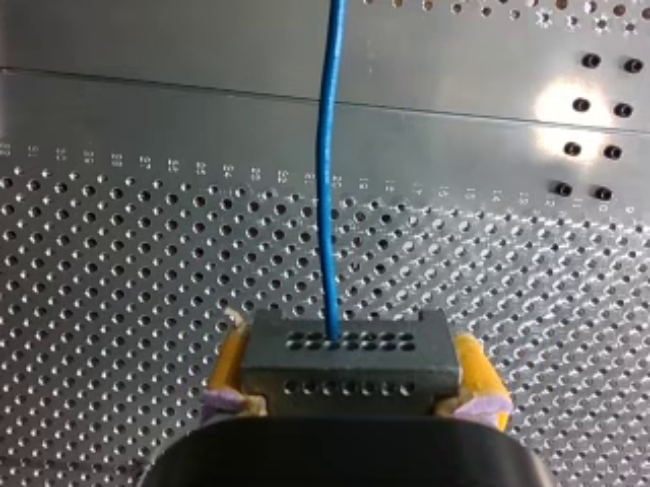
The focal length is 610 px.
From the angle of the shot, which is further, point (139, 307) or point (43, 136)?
point (139, 307)

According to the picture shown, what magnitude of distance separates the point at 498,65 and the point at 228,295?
26.0 cm

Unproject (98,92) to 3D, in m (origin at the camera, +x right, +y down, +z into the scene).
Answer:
(-0.158, -0.105, 0.437)

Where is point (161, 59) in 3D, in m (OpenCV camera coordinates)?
(-0.112, -0.126, 0.429)

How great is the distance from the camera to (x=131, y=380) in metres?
0.500

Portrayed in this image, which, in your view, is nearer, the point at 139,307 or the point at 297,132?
the point at 297,132

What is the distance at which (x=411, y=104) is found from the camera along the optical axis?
434 mm

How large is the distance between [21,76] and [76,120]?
0.045 m

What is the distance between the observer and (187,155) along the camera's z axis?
1.469 ft

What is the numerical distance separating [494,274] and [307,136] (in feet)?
0.582

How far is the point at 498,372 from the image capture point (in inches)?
19.41

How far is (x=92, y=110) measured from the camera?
44.0 centimetres

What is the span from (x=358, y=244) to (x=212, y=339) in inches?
5.53

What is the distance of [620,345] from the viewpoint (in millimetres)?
483

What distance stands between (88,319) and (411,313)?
0.254m

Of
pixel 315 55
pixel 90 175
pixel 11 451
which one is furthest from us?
pixel 11 451

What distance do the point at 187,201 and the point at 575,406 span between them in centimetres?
35.4

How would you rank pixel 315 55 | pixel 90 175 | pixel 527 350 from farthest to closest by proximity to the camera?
pixel 527 350
pixel 90 175
pixel 315 55

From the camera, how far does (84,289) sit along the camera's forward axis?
18.82 inches

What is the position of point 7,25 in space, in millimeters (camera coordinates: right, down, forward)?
(-215, -147, 425)

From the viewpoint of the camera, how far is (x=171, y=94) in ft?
1.431

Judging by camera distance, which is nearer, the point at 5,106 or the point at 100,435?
the point at 5,106

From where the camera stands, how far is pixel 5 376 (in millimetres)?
500
